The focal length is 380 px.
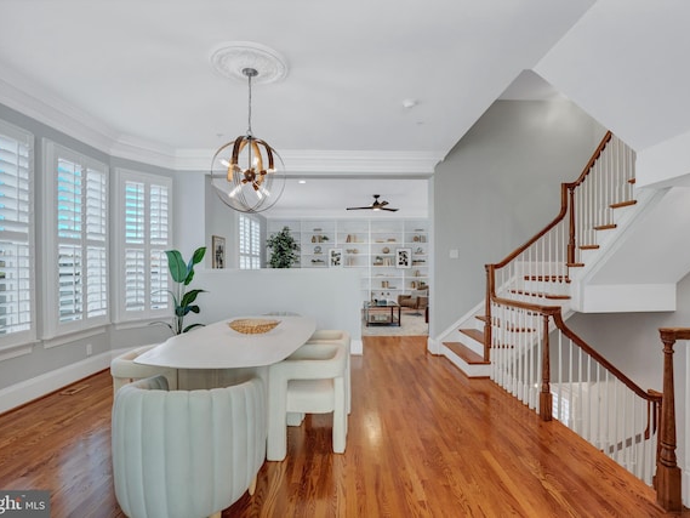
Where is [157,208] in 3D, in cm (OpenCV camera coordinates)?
(-242, -66, 496)

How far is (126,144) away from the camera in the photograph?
4574mm

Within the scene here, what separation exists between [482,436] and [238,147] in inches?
105

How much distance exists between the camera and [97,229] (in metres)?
4.26

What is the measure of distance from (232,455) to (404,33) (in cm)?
266

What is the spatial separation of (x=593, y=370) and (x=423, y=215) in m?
6.53

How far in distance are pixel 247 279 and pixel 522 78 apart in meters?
4.23

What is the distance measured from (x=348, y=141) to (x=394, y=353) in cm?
291

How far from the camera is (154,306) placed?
4.91 metres

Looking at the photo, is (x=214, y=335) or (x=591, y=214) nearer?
(x=214, y=335)

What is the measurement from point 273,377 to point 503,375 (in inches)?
97.5

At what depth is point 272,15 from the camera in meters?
2.35

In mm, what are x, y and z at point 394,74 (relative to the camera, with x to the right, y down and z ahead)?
(405, -1491, 3055)

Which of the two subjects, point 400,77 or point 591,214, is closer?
point 400,77

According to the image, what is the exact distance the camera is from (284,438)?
236 centimetres

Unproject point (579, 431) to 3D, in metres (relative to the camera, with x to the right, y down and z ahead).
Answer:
(2.09, 1.54, 3.33)

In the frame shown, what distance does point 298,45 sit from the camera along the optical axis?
2661mm

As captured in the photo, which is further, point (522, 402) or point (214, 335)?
point (522, 402)

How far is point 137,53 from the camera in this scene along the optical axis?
2.81 metres

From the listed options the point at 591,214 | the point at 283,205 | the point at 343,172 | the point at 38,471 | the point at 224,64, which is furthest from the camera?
the point at 283,205

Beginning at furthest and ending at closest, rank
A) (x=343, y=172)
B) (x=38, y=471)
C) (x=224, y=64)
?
1. (x=343, y=172)
2. (x=224, y=64)
3. (x=38, y=471)

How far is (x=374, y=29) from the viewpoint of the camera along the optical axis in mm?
2475

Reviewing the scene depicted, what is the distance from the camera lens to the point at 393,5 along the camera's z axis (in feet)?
7.34
